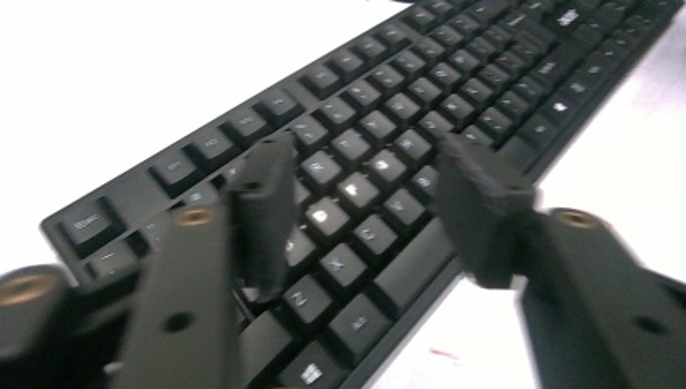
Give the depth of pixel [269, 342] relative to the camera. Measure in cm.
12.1 cm

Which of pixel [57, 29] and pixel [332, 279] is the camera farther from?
pixel [57, 29]

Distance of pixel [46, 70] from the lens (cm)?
18.9 cm

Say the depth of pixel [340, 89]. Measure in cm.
18.2 cm

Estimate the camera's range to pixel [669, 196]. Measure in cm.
19.4 cm

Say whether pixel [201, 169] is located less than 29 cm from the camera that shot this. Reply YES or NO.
YES

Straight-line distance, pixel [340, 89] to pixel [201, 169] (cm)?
8.0 cm

